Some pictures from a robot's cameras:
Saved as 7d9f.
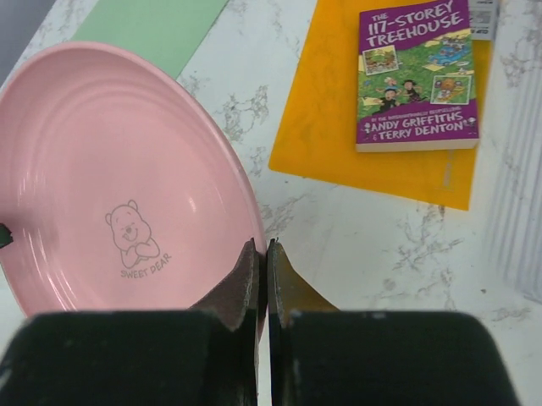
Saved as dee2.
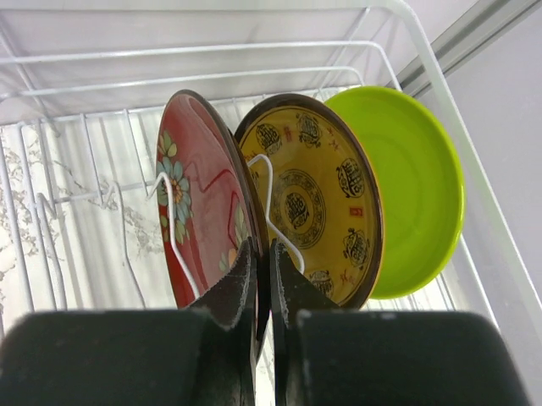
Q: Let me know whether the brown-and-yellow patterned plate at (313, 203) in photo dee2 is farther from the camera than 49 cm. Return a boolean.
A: false
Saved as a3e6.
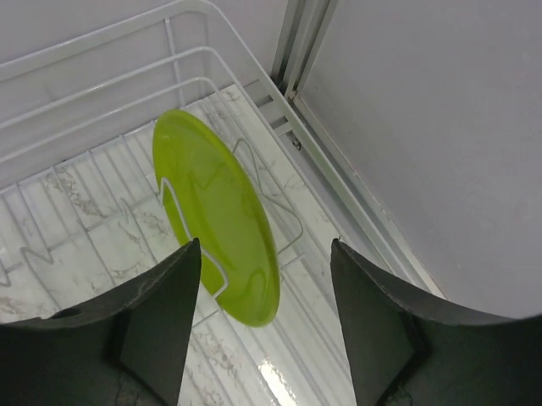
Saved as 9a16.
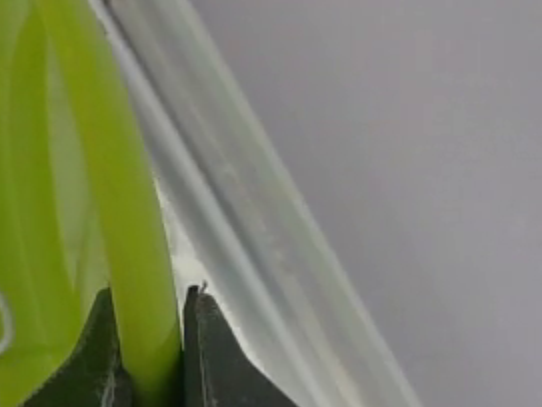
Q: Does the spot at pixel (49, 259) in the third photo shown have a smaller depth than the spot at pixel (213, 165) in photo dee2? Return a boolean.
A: false
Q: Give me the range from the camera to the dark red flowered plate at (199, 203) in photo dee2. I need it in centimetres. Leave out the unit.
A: 19.9
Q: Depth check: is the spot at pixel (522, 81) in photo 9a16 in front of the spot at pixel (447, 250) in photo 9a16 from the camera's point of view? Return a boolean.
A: true
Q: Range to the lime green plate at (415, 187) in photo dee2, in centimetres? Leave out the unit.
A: 21.7
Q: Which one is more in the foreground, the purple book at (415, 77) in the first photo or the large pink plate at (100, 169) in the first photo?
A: large pink plate
